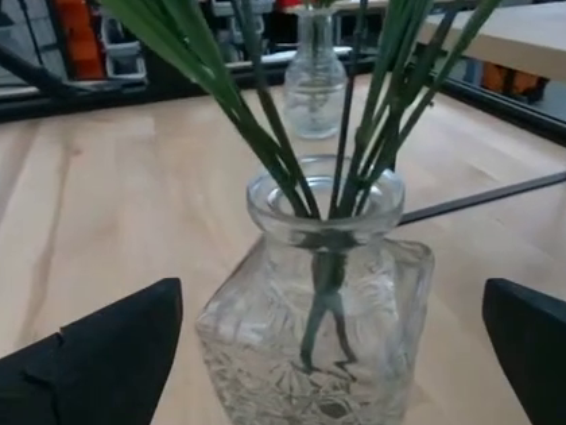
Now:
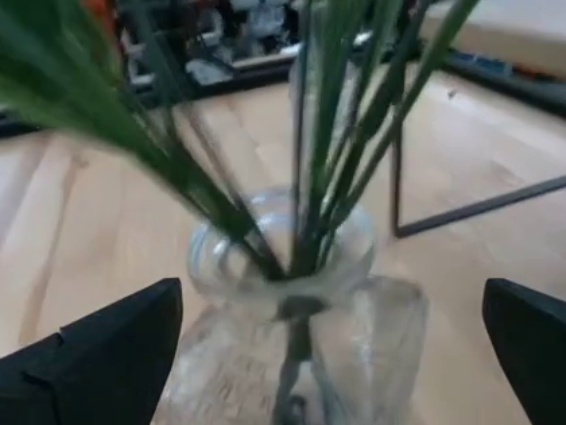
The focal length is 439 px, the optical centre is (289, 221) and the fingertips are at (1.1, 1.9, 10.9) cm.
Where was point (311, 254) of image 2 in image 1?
[348, 205]
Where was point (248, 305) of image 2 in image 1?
[294, 234]
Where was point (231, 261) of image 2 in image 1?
[281, 203]
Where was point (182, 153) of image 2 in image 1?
[245, 106]
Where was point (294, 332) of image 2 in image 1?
[329, 264]
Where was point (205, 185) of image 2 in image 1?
[262, 137]
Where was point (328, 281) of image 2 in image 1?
[363, 221]
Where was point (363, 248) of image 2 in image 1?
[395, 201]
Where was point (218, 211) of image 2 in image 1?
[272, 164]
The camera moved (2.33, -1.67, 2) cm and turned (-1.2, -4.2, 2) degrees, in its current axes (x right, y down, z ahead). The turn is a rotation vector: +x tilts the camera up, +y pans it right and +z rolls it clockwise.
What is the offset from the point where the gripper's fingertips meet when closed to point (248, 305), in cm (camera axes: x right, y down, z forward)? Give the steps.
In image 1: (294, 234)
Lens distortion: small
Without the rotation = (294, 234) rotated by (1.2, 4.2, -2) degrees = (327, 224)
Disparity in y = 224 - 305 = -81 px
Pixels from centre = 224 - 221 = 3 px
Depth = (focal length * move down - pixels from centre * move ahead) / disparity = (439 * (-1.67) - 3 * 2) / (-81) = (-733.13 - 6) / (-81) = -739.13 / (-81) = 9.1 cm
Right of the camera = (x - centre x) * depth / focal length = (248 - 289) * 9.1 / 439 = -0.8 cm
Down from the camera = (y - centre y) * depth / focal length = (305 - 221) * 9.1 / 439 = 1.7 cm
Offset = (right, down, depth) - fingertips = (-0.8, 1.7, 9.1) - (1.1, 1.9, 10.9) = (-1.9, -0.2, -1.8) cm
Between the fingers? yes
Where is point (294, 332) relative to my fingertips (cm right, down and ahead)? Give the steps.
In image 1: (329, 264)
Lens distortion: small
Without the rotation = (329, 264) rotated by (1.2, 4.2, -2) degrees = (363, 253)
Disparity in y = 253 - 332 = -79 px
Pixels from centre = 253 - 221 = 32 px
Depth = (focal length * move down - pixels from centre * move ahead) / disparity = (439 * (-1.67) - 32 * 2) / (-79) = (-733.13 - 64) / (-79) = -797.13 / (-79) = 10.1 cm
Right of the camera = (x - centre x) * depth / focal length = (294 - 289) * 10.1 / 439 = 0.1 cm
Down from the camera = (y - centre y) * depth / focal length = (332 - 221) * 10.1 / 439 = 2.6 cm
Offset = (right, down, depth) - fingertips = (0.1, 2.6, 10.1) - (1.1, 1.9, 10.9) = (-1.0, 0.7, -0.8) cm
Between the fingers? yes
